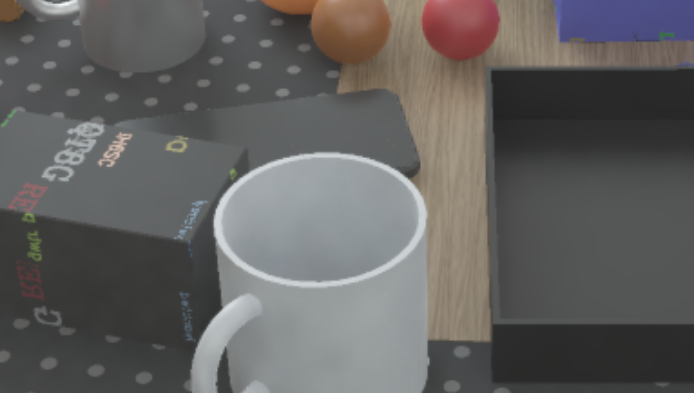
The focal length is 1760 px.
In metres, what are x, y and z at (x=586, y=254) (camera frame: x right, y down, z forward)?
(0.113, 0.027, 0.826)

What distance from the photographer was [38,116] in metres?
0.823

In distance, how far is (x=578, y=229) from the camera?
841 millimetres

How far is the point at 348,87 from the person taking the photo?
94.6 centimetres

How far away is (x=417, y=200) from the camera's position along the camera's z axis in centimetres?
73.0

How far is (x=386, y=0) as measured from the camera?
101.4cm

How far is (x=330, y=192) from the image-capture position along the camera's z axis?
768 millimetres

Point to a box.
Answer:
(93,227)

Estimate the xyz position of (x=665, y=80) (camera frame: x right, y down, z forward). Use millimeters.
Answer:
(163, -59, 893)

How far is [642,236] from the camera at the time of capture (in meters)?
0.835

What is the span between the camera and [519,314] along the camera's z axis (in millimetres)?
796
